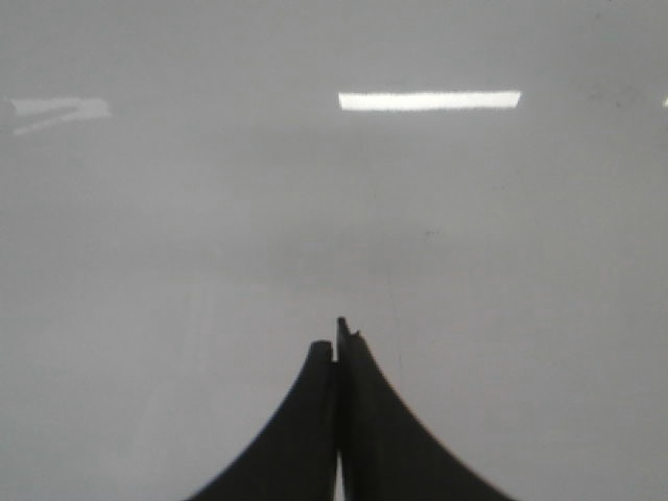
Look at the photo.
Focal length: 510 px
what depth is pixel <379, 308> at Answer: The depth is 35.4 centimeters.
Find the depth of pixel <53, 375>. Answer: I'd say 39.3 centimeters.
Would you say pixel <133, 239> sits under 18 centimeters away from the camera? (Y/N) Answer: N
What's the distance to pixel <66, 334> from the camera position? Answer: Roughly 38.4 centimeters.
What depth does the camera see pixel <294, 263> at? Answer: Close to 35.4 centimeters.
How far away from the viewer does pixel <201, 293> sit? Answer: 36.6 centimeters, roughly.
